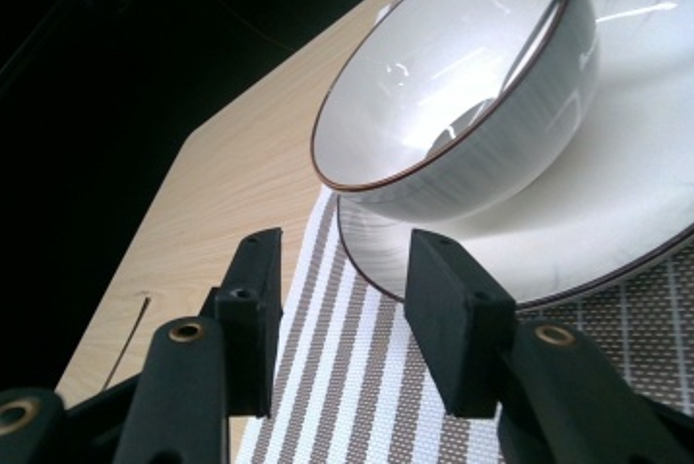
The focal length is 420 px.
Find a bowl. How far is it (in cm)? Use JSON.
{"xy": [460, 98], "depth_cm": 20.0}
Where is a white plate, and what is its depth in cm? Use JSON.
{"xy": [619, 202], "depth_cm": 14.7}
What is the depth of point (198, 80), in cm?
148.9
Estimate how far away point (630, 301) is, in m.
0.136
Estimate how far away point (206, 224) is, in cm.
47.5
